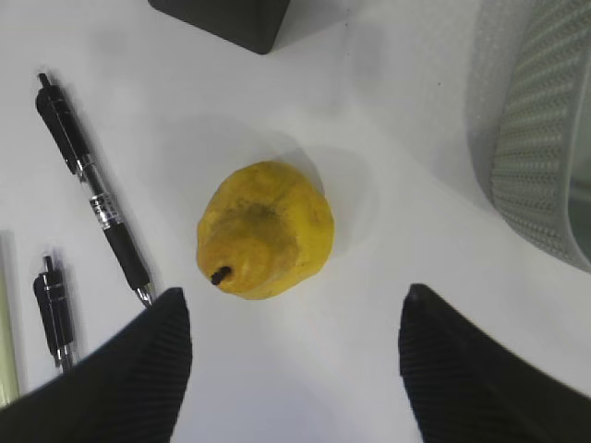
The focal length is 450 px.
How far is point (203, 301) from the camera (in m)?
0.27
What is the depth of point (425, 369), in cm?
10.1
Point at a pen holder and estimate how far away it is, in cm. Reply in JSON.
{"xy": [542, 156], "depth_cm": 20.4}
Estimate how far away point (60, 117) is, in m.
0.26
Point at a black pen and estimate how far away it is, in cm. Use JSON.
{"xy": [52, 105], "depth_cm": 25.4}
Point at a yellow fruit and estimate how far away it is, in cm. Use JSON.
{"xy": [265, 230], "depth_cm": 19.9}
